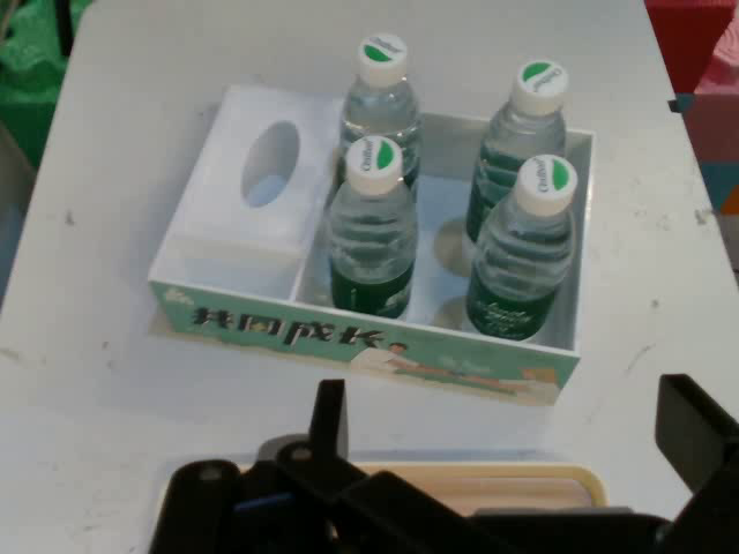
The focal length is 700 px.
Determine whether the point at (x=582, y=381) or the point at (x=456, y=22) is closer to the camera. Tell me briefly.
Answer: Should be the point at (x=582, y=381).
What's the camera-distance offset of the point at (x=107, y=172) beyond the point at (x=267, y=293) in metres? Tell me briefly.
Answer: I'd say 0.094 m.
Between the tray at (x=507, y=485) and the point at (x=642, y=299), how much farther out is the latter in metres? Tell me briefly.
Answer: 0.074 m more distance.
I'd like the distance from the camera to the box at (x=348, y=335). Measure in metres. Tell me briefly.
Answer: About 0.496 m.
How far from the camera would you say the point at (x=413, y=502) is in metres? Tell me briefly.
Answer: Somewhere near 0.108 m.
Give me the depth of the point at (x=319, y=192). Measure in metres. Tell me briefly.
Answer: About 0.527 m from the camera.
In three-dimensional space, how far apart are the point at (x=582, y=381) and the tray at (x=507, y=485) in metres? Tell me briefly.
Answer: Roughly 0.101 m.
I'd like to know the distance between the point at (x=456, y=22) and the box at (x=348, y=335). Measure in metres. Tell me briefly.
Answer: I get 0.406 m.
